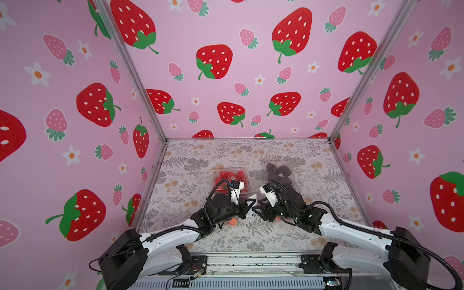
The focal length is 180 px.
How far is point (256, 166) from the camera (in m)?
1.10
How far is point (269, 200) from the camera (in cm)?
70.0
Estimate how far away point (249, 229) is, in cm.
85.2
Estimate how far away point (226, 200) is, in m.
0.62
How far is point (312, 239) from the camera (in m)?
0.83
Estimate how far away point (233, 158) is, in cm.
113.4
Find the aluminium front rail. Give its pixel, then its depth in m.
(227, 270), 0.746 m
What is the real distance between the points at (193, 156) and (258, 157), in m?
0.42
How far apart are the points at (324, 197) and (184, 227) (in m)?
0.76
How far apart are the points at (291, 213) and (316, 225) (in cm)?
10.1
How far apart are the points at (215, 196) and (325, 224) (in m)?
0.37
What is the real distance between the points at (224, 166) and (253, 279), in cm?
59.9
